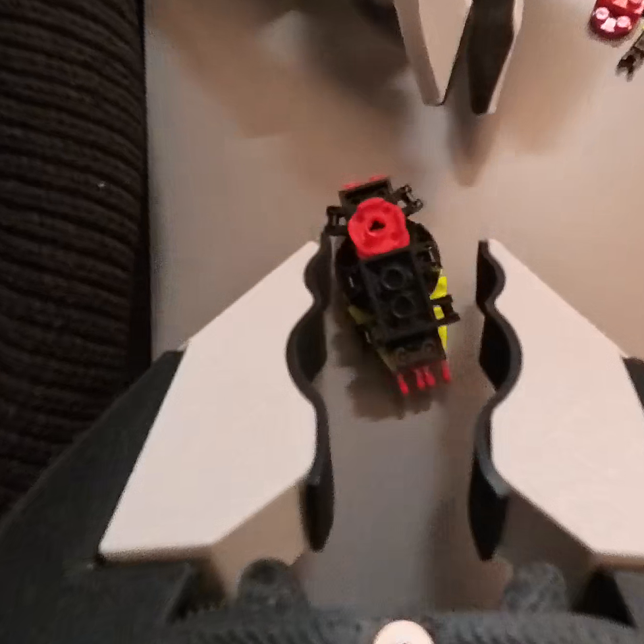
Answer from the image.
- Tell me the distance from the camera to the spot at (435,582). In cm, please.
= 14.8
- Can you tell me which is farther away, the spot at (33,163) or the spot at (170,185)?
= spot at (170,185)
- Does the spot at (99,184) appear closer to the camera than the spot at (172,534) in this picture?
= nope
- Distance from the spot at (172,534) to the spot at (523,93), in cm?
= 17.0
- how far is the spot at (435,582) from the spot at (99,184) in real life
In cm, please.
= 13.6
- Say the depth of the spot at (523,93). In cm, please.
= 17.0
